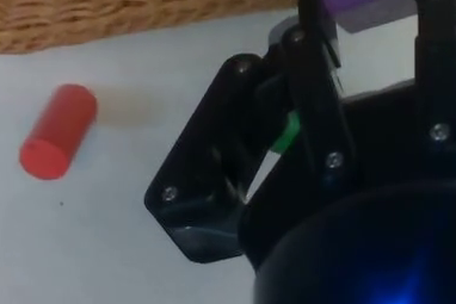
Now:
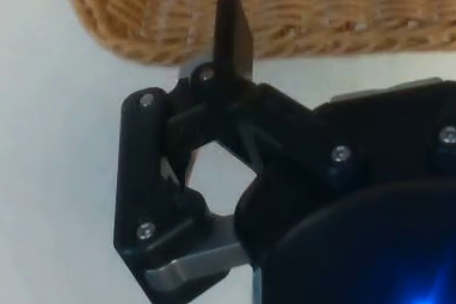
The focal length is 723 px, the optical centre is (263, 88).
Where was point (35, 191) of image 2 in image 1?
out of view
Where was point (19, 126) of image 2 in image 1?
out of view
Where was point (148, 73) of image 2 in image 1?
[30, 65]
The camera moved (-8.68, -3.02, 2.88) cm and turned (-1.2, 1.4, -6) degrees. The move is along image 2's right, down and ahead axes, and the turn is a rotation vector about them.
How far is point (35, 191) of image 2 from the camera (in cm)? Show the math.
Match in image 1: out of view, so can't triangulate
Estimated depth ≈ 48.6 cm
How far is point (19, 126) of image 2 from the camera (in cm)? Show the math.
Match in image 1: out of view, so can't triangulate
Estimated depth ≈ 45.6 cm
